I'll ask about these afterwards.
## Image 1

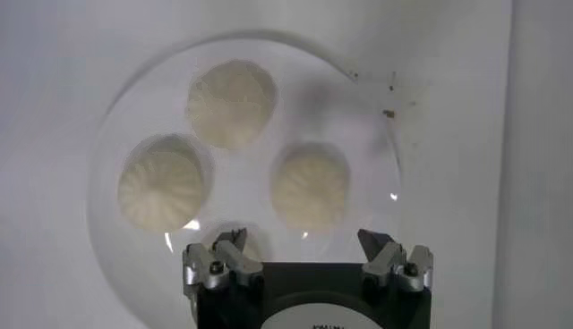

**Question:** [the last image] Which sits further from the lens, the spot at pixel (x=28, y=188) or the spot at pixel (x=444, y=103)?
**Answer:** spot at pixel (x=444, y=103)

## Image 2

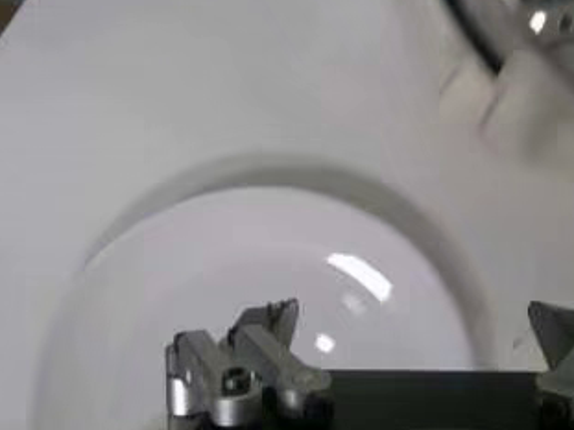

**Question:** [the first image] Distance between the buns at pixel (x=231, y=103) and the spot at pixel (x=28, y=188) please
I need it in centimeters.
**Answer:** 21.7

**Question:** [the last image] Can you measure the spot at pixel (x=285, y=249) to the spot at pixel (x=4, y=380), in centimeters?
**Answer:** 21.9

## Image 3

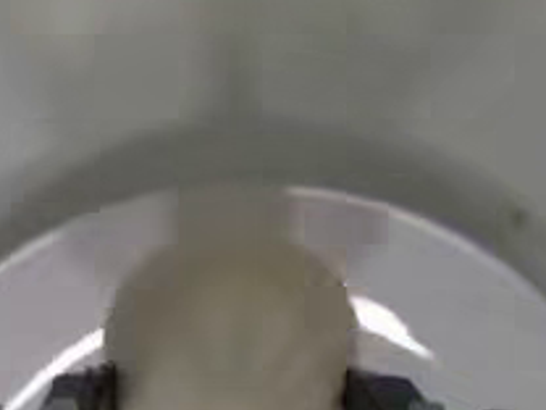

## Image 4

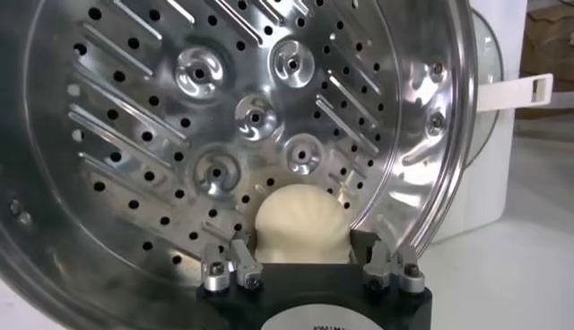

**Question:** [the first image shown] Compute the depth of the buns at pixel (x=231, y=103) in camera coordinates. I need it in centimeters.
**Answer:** 30.0

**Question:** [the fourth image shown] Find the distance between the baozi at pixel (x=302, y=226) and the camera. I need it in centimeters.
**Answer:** 23.1

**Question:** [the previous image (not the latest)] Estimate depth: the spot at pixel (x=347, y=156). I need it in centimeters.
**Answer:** 33.1

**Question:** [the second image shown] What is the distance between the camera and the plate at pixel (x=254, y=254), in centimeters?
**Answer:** 45.2

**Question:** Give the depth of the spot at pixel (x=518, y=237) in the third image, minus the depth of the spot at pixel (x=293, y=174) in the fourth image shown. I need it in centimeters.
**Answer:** 9.0

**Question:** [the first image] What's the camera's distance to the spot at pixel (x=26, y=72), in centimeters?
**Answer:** 28.6

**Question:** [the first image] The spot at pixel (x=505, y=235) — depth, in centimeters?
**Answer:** 35.5

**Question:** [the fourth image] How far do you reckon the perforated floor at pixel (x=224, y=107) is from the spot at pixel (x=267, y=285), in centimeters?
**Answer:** 13.0

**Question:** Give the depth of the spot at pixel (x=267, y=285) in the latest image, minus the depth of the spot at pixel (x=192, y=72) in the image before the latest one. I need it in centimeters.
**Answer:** -17.0

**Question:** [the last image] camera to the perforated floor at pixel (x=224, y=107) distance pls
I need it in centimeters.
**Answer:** 21.8

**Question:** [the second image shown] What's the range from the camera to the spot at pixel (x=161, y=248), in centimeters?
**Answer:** 44.7

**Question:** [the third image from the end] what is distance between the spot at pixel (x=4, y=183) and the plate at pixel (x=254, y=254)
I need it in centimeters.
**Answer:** 18.2

